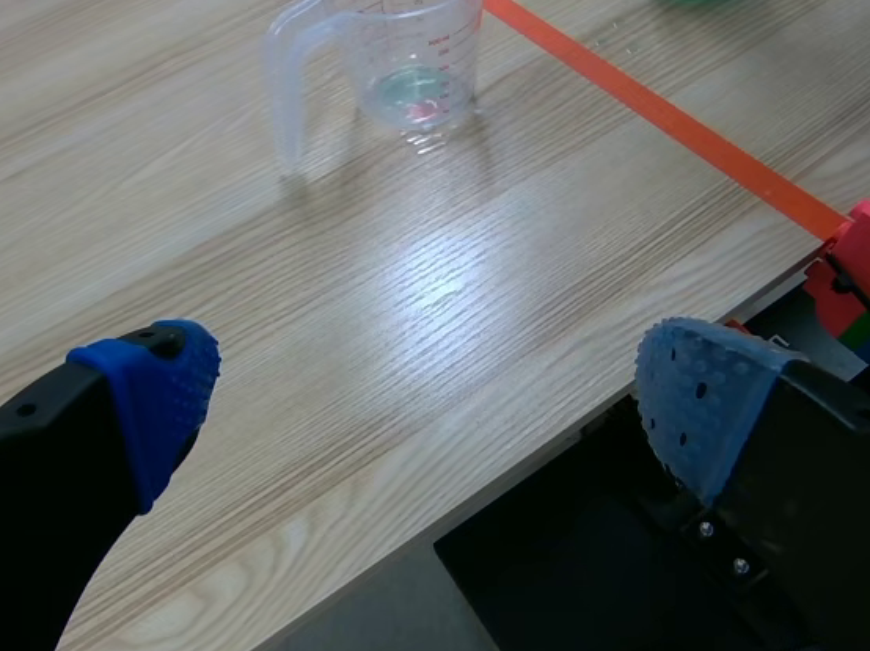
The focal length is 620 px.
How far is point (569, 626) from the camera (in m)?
0.436
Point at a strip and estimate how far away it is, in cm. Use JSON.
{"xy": [696, 137], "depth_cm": 34.2}
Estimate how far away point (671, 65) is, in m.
0.374
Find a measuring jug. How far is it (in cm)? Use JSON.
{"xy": [402, 29], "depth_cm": 30.5}
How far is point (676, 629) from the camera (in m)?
0.419
